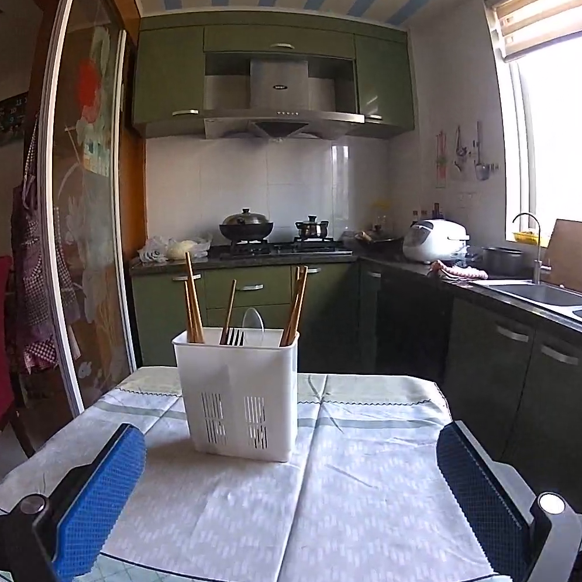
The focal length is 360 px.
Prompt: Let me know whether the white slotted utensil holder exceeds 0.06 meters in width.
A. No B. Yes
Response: B

